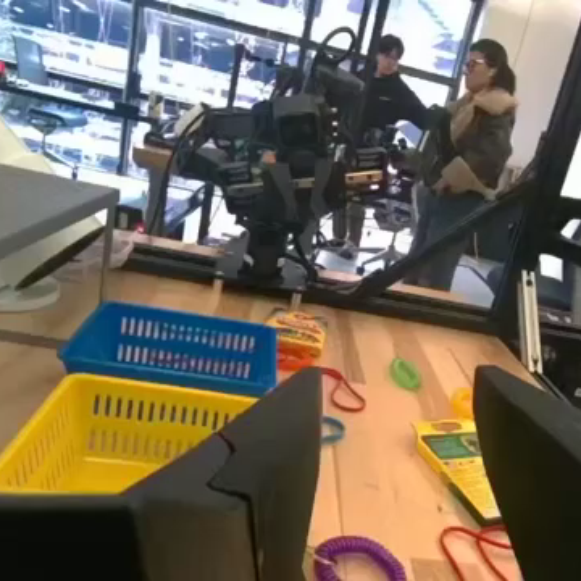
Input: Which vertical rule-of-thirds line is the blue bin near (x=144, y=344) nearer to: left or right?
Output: Left.
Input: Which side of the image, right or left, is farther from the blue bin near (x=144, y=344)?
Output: Right.
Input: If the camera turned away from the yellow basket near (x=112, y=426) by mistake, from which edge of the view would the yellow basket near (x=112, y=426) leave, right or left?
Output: Left.
